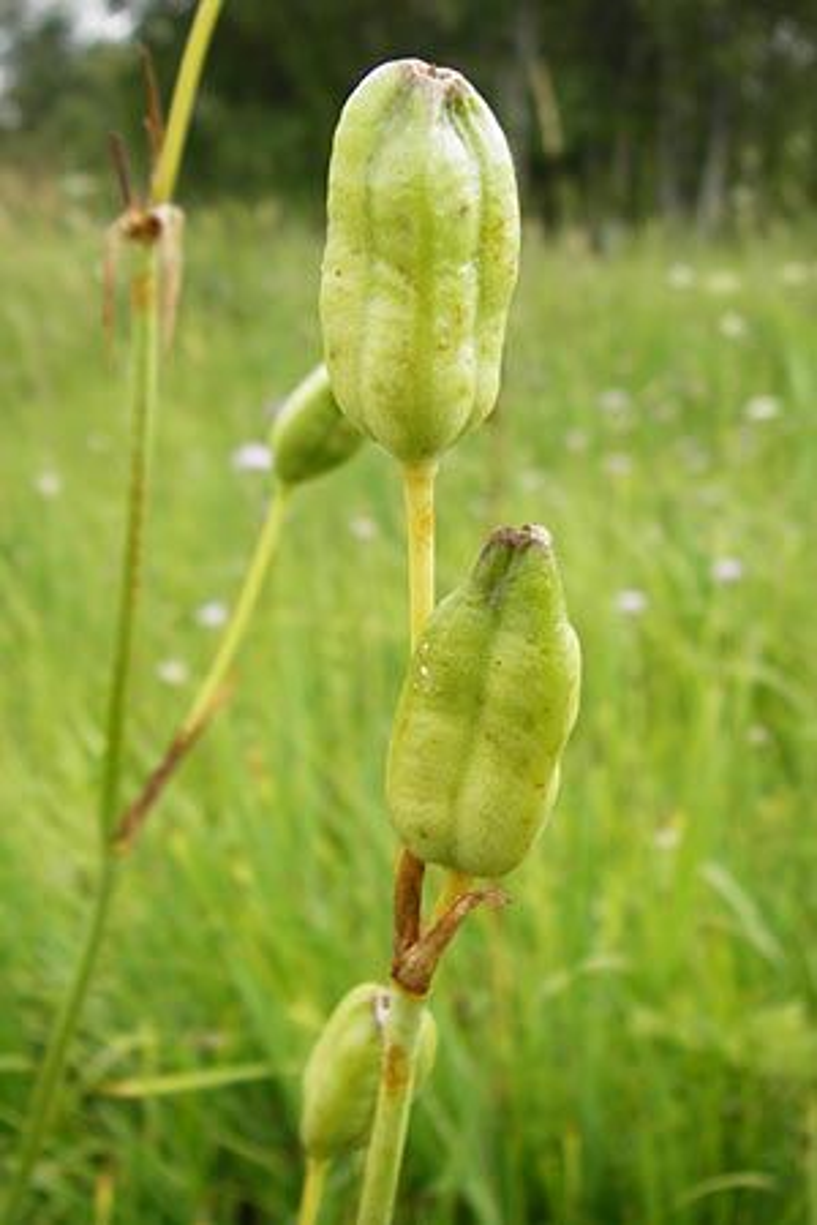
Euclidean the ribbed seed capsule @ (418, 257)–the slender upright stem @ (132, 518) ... 9.6 cm
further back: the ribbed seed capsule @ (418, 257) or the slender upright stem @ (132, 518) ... the slender upright stem
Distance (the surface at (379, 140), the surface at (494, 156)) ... 1.1 cm
